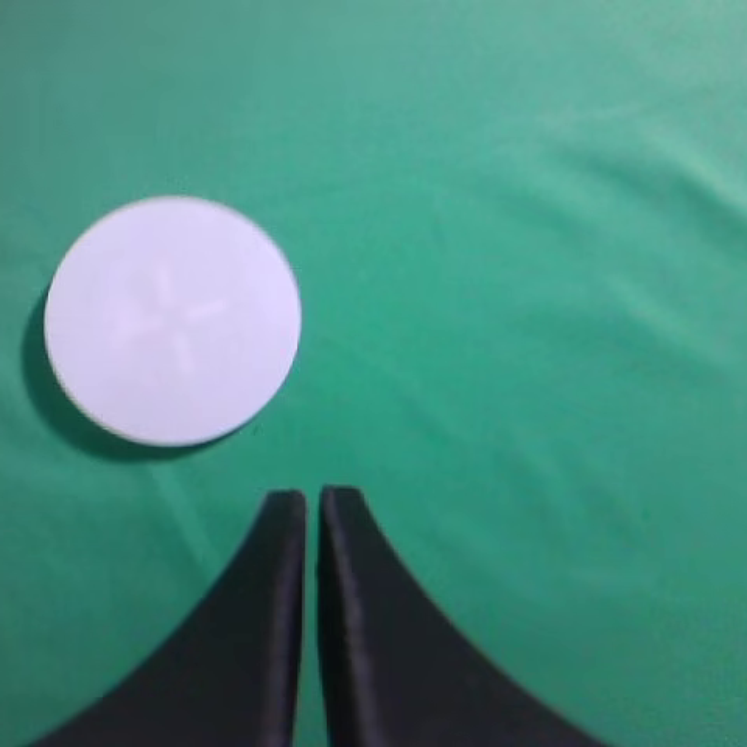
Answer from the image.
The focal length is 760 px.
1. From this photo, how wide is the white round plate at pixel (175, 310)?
118 mm
